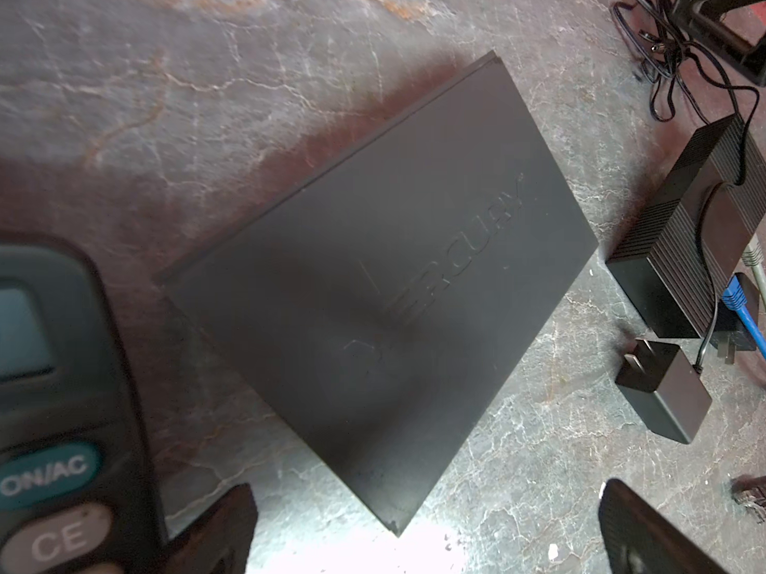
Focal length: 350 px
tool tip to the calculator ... 9.3 cm
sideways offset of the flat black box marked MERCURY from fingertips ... 1.1 cm to the left
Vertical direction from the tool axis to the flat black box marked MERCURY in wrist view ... up
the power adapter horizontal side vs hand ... right
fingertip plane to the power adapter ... 9.3 cm
